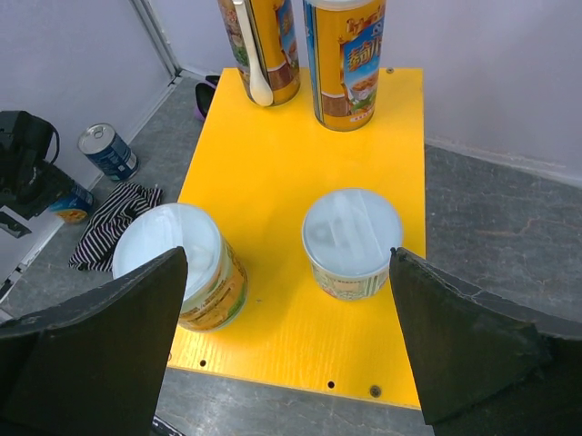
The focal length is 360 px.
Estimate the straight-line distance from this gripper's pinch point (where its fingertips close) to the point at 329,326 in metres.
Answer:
0.152

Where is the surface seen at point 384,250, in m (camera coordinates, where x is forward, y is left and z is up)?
(0.231, -0.061, -0.020)

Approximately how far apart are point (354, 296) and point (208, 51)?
2.701 ft

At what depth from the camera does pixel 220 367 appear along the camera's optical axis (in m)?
0.277

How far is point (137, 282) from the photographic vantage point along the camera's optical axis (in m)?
0.103

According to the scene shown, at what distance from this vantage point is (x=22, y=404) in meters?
0.061

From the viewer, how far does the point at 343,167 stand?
0.351 m

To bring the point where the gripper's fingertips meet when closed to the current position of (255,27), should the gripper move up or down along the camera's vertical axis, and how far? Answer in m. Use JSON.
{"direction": "up", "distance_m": 0.187}

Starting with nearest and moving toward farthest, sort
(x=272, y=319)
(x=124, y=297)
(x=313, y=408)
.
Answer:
(x=124, y=297)
(x=272, y=319)
(x=313, y=408)

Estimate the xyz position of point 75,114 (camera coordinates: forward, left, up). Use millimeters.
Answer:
(820, 503, 243)

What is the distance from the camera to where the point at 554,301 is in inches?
23.13

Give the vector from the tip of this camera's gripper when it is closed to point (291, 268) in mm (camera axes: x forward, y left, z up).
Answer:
(159, -2, -26)

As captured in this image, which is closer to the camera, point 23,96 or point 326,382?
point 326,382

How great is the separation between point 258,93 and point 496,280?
52.1 cm

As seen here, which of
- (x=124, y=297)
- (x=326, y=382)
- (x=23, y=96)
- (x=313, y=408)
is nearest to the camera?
(x=124, y=297)

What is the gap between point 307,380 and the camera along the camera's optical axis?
10.39 inches

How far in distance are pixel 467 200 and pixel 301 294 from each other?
0.532 meters

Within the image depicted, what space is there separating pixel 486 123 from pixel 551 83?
12.4cm

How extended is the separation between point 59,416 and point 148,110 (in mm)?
986

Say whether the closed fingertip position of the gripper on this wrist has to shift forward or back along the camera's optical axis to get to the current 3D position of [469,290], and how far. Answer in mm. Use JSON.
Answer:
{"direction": "back", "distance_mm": 52}

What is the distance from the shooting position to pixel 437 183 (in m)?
0.720

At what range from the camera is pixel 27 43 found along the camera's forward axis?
683 mm

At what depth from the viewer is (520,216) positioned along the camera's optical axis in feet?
2.177

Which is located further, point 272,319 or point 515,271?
point 515,271

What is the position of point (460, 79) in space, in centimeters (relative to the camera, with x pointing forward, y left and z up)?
(61.4, -29.6, 24.4)

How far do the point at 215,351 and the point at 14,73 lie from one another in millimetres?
733
